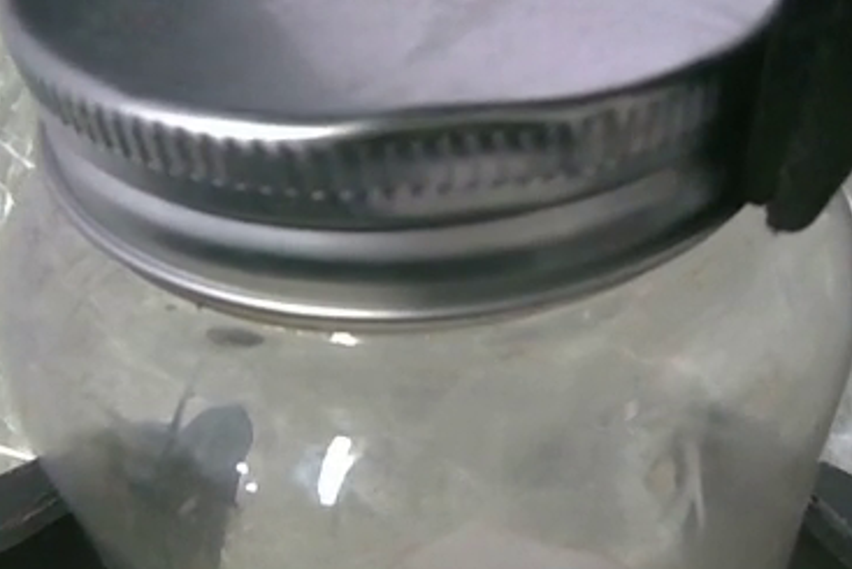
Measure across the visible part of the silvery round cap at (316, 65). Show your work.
True span ≈ 4.1 cm
Opposite edges: (19, 65), (730, 65)
Span in the image = 730 − 19 = 711 px
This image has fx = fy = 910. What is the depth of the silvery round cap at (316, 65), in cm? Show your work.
Distance = focal length × true span ÷ span in the image = 910 × 4.1 ÷ 711 = 5.2 cm
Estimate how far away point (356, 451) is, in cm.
6.1
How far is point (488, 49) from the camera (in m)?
0.051
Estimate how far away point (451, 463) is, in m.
0.062
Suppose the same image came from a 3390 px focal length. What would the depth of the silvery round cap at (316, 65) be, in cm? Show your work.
Distance = focal length × true span ÷ span in the image = 3390 × 4.1 ÷ 711 = 19.5 cm
